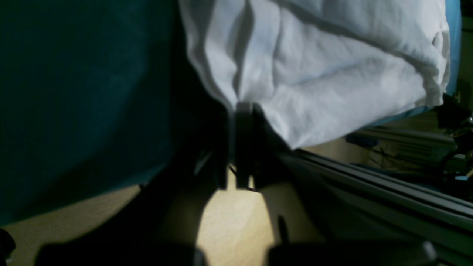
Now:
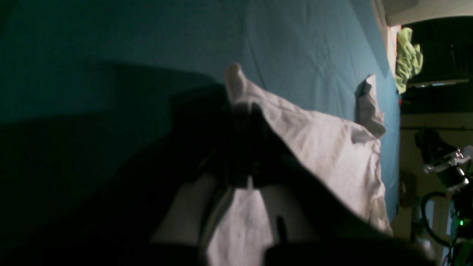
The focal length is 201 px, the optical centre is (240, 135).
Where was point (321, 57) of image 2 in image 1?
out of view
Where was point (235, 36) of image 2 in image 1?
out of view
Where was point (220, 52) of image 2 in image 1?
out of view
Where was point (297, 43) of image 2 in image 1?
out of view
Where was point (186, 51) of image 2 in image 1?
out of view
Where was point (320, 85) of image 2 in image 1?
out of view
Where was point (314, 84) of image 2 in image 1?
out of view
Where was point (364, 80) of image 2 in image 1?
out of view
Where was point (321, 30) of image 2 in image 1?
out of view
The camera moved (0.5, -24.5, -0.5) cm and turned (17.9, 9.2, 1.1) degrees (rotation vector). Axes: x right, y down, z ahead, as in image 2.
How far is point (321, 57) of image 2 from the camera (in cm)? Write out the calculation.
Match in image 1: out of view, so can't triangulate
Depth by eye ~ 26.3 cm
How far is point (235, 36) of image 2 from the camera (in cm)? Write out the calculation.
Match in image 1: out of view, so can't triangulate
Depth by eye ~ 14.7 cm
